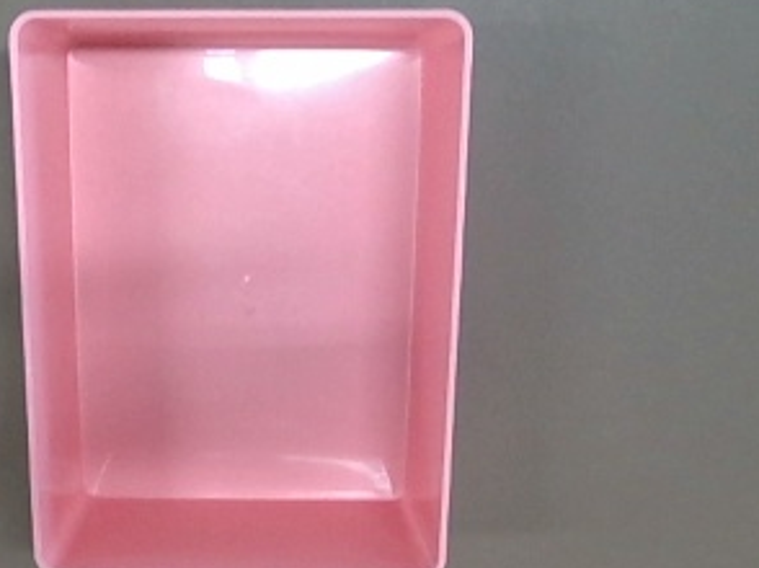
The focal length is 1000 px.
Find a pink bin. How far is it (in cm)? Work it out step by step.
Location: (243, 179)
Edges: (24, 295), (458, 295)
Apparent size = 458 - 24 = 434 px
True size: about 24.6 cm
Distance from the camera = focal length * true size / apparent size = 1000 * 24.6 / 434 = 56.7 cm
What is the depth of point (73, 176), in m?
0.633
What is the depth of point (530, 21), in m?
0.602
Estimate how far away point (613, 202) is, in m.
0.626
